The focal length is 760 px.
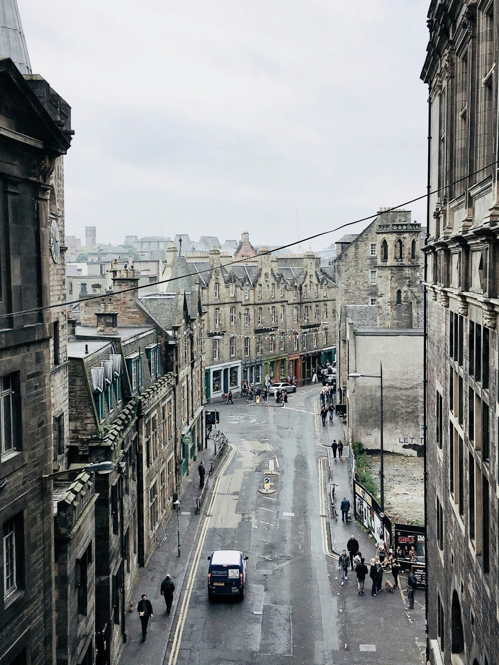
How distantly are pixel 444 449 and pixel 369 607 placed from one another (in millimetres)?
12646

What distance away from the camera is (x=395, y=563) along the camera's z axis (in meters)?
32.2

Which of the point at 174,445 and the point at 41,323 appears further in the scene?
the point at 174,445

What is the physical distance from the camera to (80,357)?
2504 centimetres

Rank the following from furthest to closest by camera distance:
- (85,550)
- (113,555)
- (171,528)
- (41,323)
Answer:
(171,528) → (113,555) → (85,550) → (41,323)

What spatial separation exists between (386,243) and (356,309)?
22.3ft

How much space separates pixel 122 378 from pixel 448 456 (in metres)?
16.3

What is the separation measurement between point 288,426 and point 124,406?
3517 centimetres

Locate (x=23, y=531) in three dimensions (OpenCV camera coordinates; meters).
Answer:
(-4.63, 4.09, 15.36)

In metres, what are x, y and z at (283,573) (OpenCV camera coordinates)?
(1.45, 10.50, 33.01)

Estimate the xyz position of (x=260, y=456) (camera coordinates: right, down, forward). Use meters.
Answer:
(0.79, 8.83, 54.26)

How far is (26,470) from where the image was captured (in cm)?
1548

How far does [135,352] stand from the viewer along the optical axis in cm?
3582

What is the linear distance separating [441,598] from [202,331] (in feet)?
133

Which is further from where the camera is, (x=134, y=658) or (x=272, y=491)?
(x=272, y=491)

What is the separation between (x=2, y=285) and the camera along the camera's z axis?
1463 cm

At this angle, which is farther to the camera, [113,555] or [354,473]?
[354,473]

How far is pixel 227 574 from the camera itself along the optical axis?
2989 centimetres

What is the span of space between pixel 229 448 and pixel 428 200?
36200 mm

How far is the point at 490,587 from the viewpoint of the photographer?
12711mm

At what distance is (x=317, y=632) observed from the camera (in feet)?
90.5

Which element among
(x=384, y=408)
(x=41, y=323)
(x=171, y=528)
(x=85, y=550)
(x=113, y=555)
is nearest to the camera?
(x=41, y=323)

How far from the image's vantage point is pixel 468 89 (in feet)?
51.4
